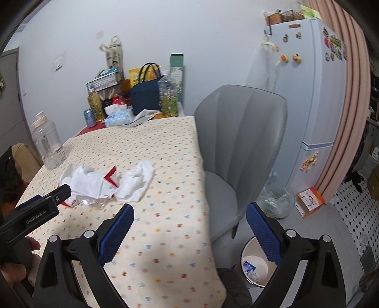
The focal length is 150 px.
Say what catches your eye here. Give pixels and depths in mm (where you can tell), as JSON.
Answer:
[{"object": "white trash bin", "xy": [256, 263], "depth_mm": 558}, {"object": "fridge", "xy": [315, 94]}, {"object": "plastic bag", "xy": [277, 201], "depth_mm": 843}, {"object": "grey chair", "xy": [239, 147], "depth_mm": 612}]

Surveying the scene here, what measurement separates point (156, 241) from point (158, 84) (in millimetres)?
636

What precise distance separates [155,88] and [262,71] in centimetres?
84.4

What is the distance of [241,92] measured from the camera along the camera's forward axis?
586 millimetres

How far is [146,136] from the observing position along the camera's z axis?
514mm

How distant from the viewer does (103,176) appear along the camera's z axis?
290 mm

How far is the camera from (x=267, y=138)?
0.43 metres

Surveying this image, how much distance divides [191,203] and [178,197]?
3.0 cm

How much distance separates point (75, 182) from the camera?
22.5cm

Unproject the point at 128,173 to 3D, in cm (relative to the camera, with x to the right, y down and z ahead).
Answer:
(-14.2, 2.5, 32.0)

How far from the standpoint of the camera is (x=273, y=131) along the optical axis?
407mm

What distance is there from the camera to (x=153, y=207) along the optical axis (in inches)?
10.27

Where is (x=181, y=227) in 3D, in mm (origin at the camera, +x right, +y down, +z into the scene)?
(-13, 108, 224)

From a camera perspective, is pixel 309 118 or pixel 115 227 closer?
pixel 115 227

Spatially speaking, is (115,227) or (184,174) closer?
(115,227)

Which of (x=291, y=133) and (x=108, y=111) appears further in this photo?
(x=291, y=133)

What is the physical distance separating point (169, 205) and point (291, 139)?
98.8cm

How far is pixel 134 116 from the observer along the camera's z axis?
0.70 metres
